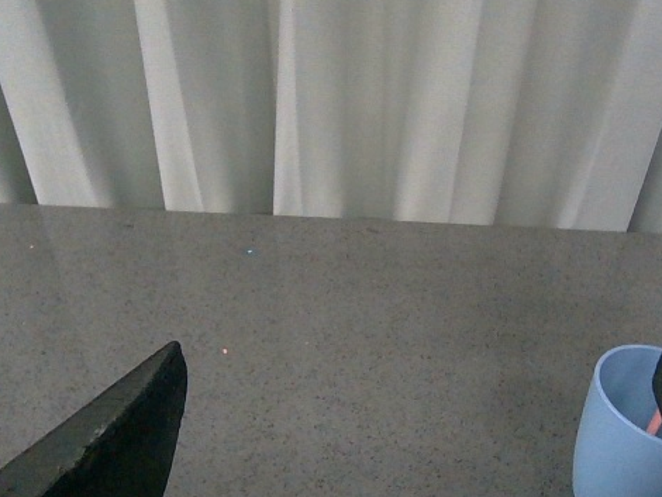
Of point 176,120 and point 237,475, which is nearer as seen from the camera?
point 237,475

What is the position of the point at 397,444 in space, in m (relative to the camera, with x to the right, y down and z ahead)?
(0.048, 0.140, 0.399)

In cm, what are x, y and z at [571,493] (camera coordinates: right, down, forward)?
(15.9, 16.3, 36.3)

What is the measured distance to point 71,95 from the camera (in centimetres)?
60.9

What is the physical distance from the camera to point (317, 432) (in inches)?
16.07

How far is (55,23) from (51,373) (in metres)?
0.35

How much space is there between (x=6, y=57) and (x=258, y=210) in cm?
30.9

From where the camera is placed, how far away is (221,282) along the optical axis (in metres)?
0.57

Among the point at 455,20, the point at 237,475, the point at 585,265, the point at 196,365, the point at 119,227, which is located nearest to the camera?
the point at 237,475

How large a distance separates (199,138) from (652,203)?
21.23 inches

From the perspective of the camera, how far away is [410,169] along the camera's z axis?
0.64 meters

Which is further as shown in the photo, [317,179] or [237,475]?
[317,179]

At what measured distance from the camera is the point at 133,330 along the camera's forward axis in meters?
0.50

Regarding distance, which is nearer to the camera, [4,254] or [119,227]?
[4,254]

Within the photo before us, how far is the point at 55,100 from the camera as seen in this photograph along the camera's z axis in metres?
0.61

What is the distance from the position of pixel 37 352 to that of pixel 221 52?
0.34 m

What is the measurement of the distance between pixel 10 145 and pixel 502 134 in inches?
22.56

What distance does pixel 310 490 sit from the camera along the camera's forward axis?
36.9 centimetres

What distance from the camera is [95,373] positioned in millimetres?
459

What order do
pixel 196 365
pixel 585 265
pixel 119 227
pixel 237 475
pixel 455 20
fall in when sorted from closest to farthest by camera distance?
pixel 237 475 < pixel 196 365 < pixel 455 20 < pixel 585 265 < pixel 119 227

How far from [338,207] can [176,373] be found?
0.58 m

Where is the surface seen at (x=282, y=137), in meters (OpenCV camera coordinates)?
(-0.053, -0.122, 0.619)

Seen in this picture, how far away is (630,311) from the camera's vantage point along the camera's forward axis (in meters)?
0.53
